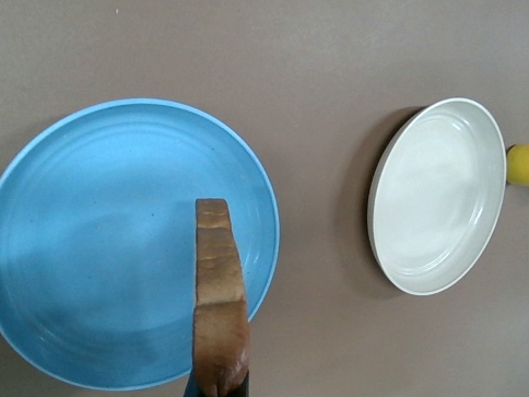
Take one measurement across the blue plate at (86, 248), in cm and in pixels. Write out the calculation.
True size ≈ 19.6 cm
Edges: (9, 343), (242, 141)
Size in the image = √((242 - 9)² + (343 - 141)²) = 308 px
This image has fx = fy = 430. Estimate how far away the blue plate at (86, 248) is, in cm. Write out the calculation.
Distance = focal length · true size / size in the image = 430 · 19.6 / 308 = 27.4 cm
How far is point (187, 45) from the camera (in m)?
0.286
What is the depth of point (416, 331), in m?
0.491
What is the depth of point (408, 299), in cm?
46.8
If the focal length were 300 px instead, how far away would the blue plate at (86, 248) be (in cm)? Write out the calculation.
Distance = focal length · true size / size in the image = 300 · 19.6 / 308 = 19.1 cm
